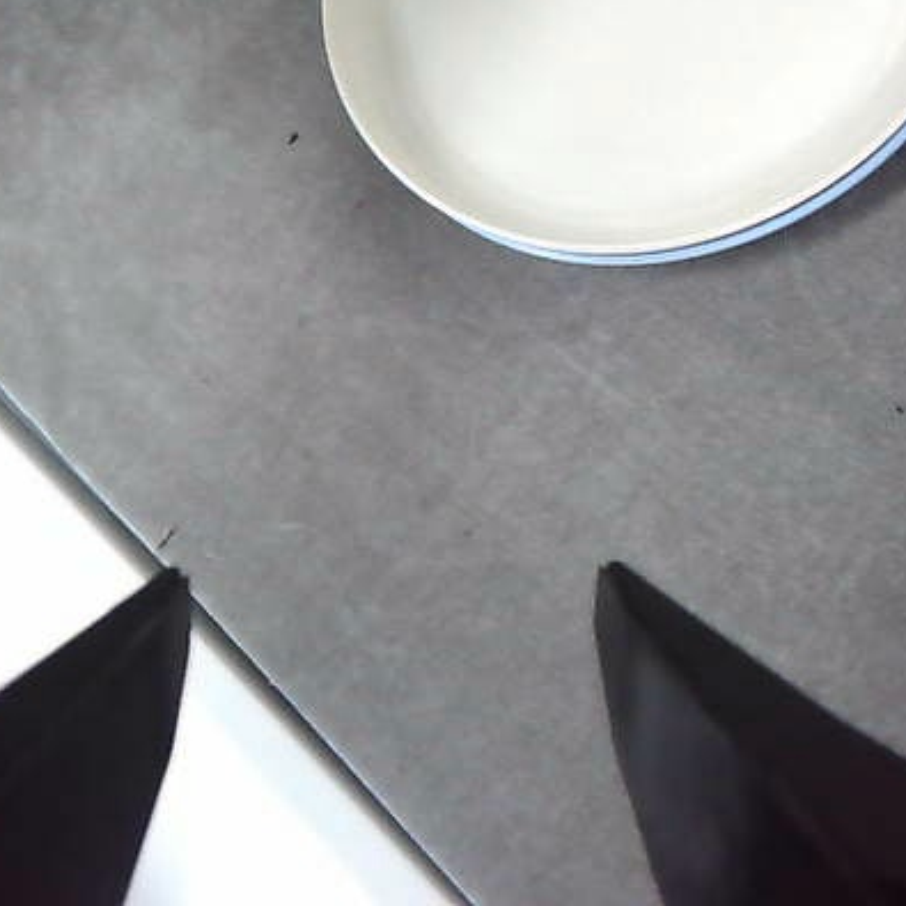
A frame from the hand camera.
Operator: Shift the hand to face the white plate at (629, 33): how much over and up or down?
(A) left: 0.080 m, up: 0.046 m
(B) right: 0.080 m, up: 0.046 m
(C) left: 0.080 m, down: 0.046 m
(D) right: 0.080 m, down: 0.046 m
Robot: B
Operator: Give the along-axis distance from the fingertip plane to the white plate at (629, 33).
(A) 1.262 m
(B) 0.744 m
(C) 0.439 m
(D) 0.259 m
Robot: D
